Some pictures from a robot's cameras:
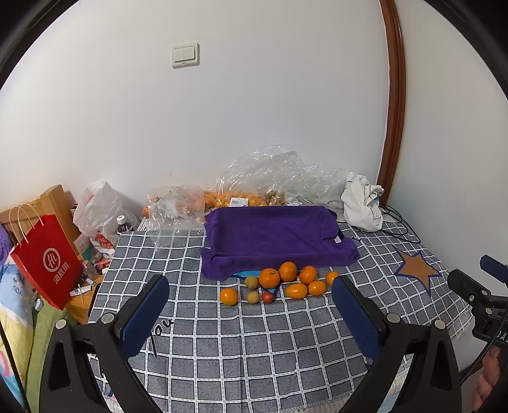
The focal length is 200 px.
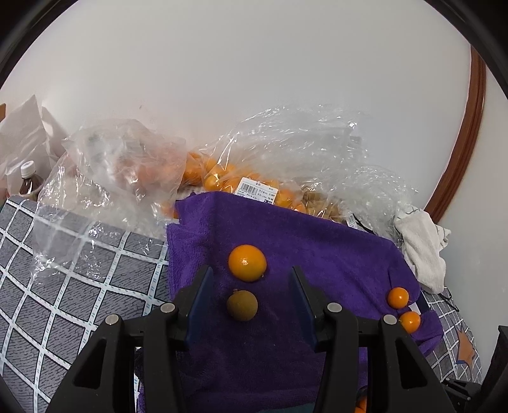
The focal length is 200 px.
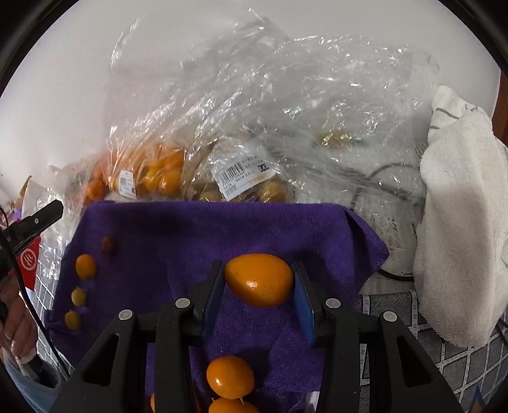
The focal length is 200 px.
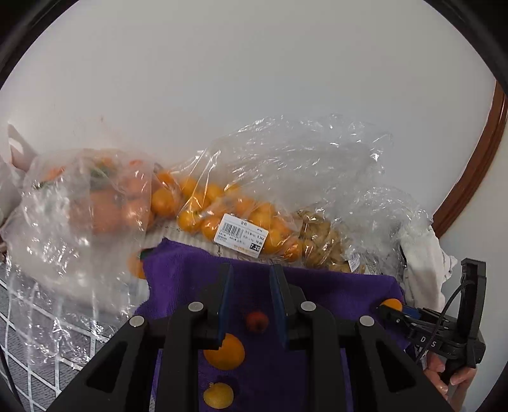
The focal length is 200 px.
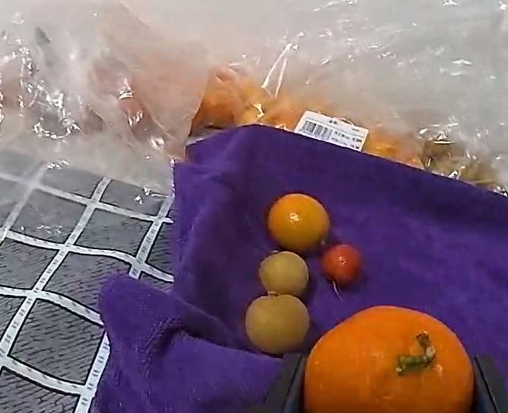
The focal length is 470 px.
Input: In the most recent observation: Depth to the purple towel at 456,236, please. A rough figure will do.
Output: 32 cm.
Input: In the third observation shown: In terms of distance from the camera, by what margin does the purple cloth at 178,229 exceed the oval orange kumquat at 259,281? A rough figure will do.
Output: 8 cm.
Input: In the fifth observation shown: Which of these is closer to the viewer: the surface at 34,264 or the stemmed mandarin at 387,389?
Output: The stemmed mandarin at 387,389.
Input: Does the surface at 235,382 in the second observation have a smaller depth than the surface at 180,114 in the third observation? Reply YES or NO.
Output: YES.
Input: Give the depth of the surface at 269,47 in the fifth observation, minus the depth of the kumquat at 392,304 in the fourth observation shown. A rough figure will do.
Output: 21 cm.
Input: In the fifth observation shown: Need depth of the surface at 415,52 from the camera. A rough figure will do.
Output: 40 cm.
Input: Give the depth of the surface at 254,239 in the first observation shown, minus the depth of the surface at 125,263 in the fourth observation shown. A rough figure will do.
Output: 35 cm.
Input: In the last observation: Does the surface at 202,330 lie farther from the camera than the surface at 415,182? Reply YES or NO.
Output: NO.
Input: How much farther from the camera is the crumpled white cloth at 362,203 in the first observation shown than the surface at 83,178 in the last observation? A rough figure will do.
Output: 24 cm.
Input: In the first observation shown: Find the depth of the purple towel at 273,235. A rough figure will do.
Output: 51 cm.
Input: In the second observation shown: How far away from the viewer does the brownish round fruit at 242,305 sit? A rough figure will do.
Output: 14 cm.
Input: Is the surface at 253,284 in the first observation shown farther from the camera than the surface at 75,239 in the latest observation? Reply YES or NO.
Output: YES.
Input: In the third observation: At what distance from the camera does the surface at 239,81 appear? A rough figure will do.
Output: 17 cm.
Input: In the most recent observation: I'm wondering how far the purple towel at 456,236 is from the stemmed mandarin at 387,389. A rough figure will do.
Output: 26 cm.
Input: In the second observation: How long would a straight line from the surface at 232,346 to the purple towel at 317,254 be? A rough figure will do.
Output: 17 cm.
